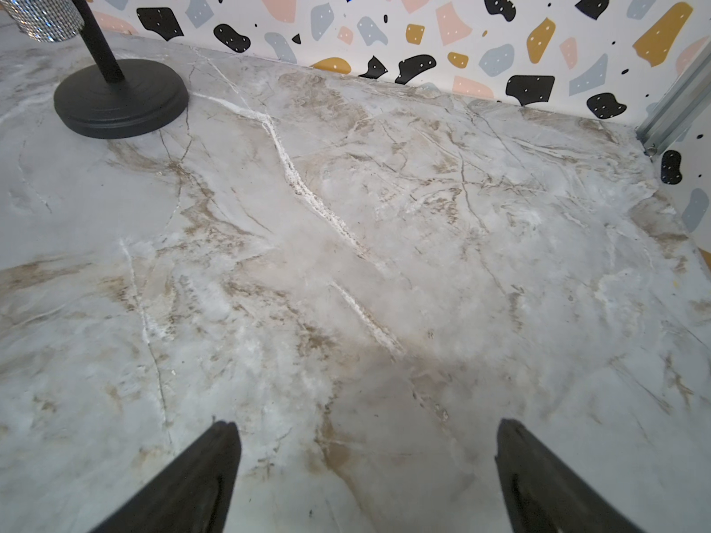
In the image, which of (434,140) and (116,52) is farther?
(116,52)

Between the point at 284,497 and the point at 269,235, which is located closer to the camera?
the point at 284,497

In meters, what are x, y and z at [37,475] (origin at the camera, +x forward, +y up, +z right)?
(0.154, -0.095, -0.155)

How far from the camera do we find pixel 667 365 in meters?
0.194

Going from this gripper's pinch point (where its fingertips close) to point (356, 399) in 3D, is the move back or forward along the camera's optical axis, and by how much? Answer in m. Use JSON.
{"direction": "forward", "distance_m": 0.081}

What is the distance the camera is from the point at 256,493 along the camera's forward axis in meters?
0.152

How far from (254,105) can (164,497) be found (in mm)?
343

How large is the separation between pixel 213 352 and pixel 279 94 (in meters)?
0.279

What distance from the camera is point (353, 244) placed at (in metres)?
0.236

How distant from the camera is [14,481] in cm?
15.2

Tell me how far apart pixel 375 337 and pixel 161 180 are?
221 mm

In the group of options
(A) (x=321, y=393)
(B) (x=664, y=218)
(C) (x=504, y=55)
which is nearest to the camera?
(A) (x=321, y=393)

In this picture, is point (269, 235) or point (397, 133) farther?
point (397, 133)

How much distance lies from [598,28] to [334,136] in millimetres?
318

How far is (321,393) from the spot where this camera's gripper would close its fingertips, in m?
0.088

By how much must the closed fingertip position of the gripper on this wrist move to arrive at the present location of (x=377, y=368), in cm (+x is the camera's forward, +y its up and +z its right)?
(9.1, -0.9, 1.0)

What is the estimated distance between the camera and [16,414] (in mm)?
167

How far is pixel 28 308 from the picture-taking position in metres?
0.198

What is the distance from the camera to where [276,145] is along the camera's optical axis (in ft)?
0.971

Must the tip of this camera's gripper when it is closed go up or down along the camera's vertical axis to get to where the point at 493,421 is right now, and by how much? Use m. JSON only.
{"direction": "down", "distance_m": 0.035}

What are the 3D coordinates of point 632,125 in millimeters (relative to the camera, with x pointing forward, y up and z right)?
(383, 176, 371)

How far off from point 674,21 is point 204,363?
1.761 feet

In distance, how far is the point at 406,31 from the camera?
1.193 ft

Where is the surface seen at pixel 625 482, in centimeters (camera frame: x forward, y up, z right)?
(15.9, -11.1, 14.9)

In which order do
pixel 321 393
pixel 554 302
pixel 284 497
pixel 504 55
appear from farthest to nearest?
pixel 504 55 > pixel 554 302 > pixel 321 393 > pixel 284 497

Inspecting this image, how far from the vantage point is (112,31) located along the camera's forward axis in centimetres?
40.2

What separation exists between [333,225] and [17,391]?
20.6 centimetres
